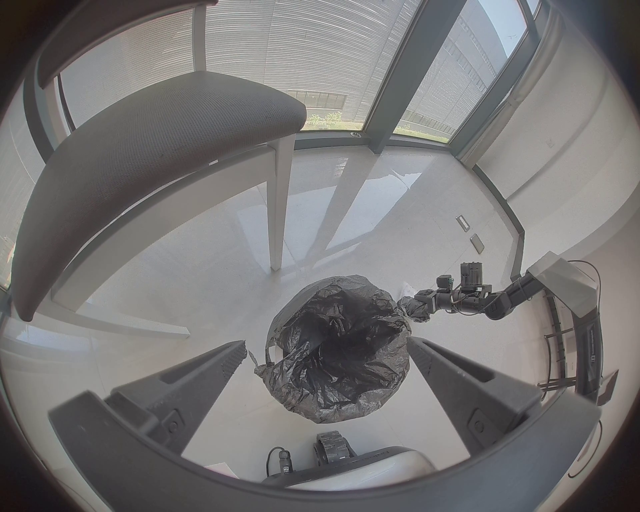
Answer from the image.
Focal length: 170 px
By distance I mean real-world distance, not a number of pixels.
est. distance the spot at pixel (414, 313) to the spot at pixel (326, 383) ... 346 mm.
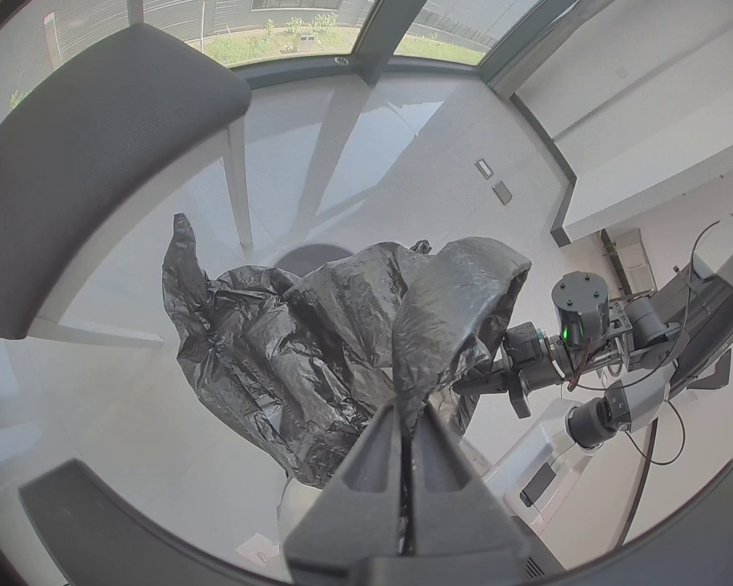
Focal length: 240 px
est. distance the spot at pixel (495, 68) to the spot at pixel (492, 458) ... 2756 mm.
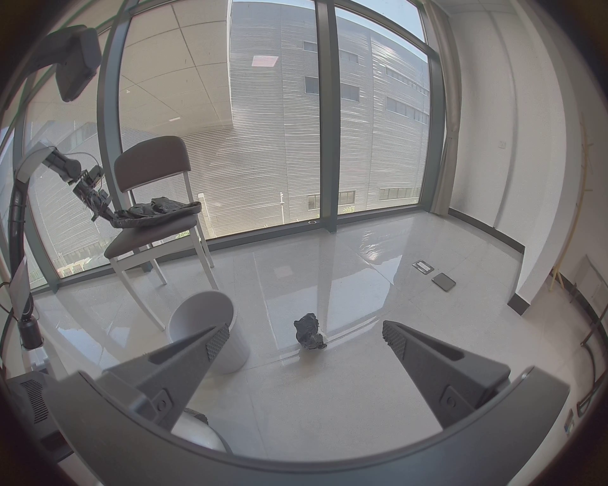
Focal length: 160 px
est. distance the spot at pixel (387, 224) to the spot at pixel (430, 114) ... 1527 mm.
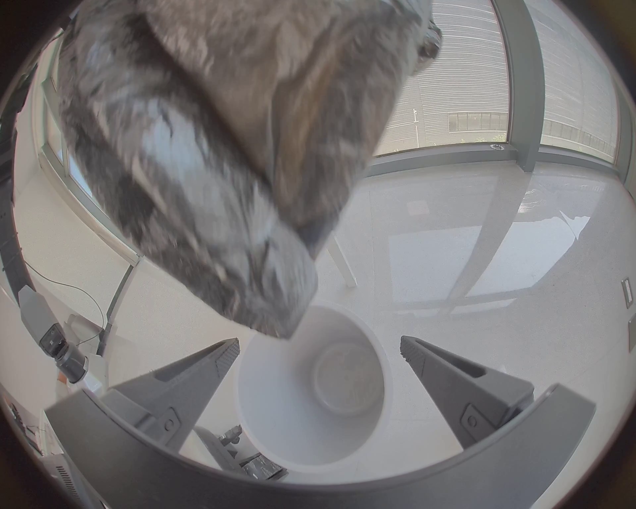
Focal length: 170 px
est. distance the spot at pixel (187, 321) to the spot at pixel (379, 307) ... 893 mm.
